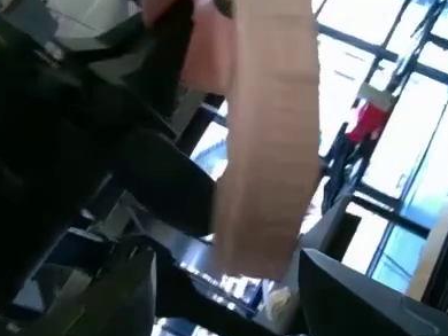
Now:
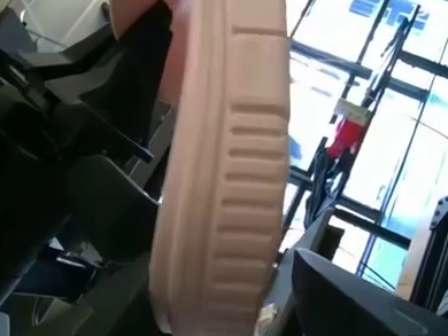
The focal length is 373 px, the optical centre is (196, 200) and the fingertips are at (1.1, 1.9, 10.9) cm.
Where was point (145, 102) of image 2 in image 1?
[169, 86]
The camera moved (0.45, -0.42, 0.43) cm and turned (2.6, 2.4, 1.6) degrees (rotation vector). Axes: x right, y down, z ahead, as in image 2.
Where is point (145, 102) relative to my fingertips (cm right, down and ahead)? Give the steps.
In image 1: (169, 86)
Lens distortion: small
Corrected for the turn = (169, 86) rotated by (-2.6, -2.4, -1.6) degrees = (151, 105)
Shift in x = 151 - 145 = 6 px, too small to triangulate
Depth ≈ 21.1 cm
Right of the camera = (x - centre x) · depth / focal length = (145 - 196) · 21.1 / 373 = -2.9 cm
Down from the camera = (y - centre y) · depth / focal length = (102 - 200) · 21.1 / 373 = -5.5 cm
From the fingertips = (right, down, depth) - fingertips = (-2.9, -5.5, 21.1) - (1.1, 1.9, 10.9) = (-4.0, -7.4, 10.2) cm
Between the fingers? no
